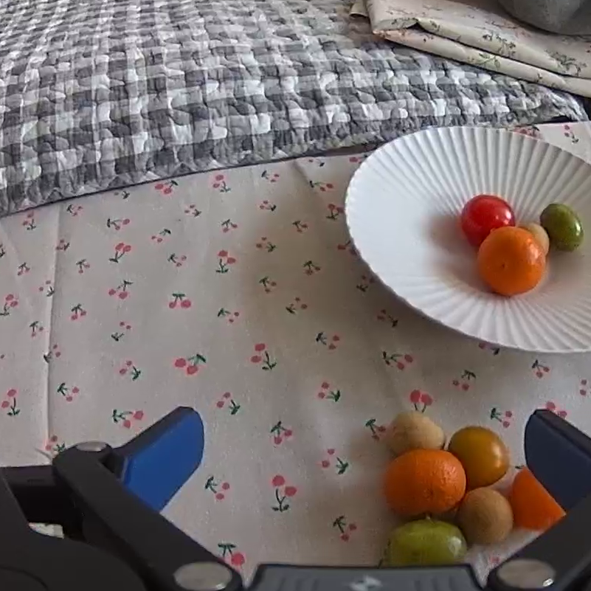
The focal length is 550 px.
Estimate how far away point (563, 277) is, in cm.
35.5
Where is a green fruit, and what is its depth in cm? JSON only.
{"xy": [422, 540], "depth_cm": 22.0}
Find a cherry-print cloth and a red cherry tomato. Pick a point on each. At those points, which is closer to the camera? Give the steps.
Cherry-print cloth: at (32, 334), depth ≈ 30.2 cm
Red cherry tomato: at (483, 214), depth ≈ 35.8 cm
Compare the depths: 30.2 < 35.8
Answer: cherry-print cloth
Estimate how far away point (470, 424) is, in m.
0.286
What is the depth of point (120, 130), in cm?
38.9
